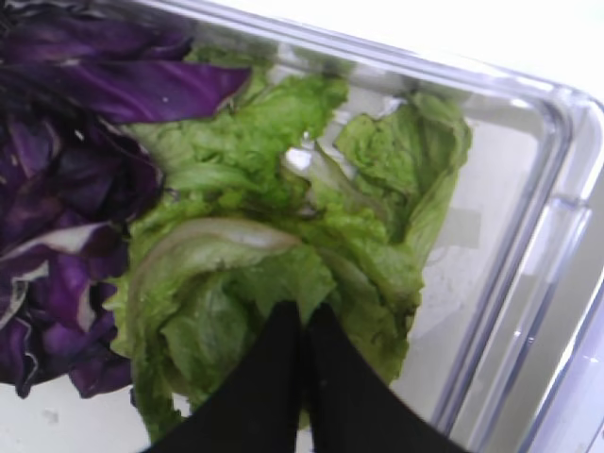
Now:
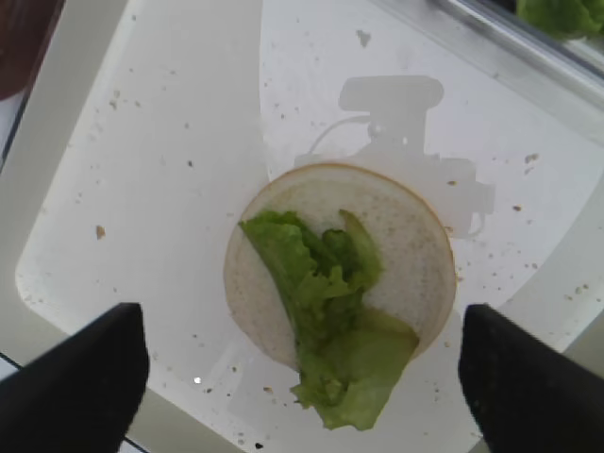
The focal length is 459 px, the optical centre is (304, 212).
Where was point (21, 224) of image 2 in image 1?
out of view
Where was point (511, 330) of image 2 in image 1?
on the gripper
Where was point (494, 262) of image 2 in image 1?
out of view
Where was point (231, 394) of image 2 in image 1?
out of view
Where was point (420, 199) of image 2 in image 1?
out of view
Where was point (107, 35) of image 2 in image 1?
out of view
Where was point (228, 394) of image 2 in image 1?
out of view
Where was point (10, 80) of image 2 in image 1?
out of view
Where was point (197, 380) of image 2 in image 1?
out of view
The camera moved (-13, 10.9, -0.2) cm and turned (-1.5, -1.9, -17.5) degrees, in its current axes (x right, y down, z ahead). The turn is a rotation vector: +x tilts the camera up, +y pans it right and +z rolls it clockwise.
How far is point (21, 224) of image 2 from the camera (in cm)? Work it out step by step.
In image 1: out of view, so can't triangulate
Depth ≈ 22.6 cm
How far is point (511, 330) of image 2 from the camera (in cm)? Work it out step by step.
In image 1: it moves with the camera, so can't triangulate
Depth ≈ 10.0 cm
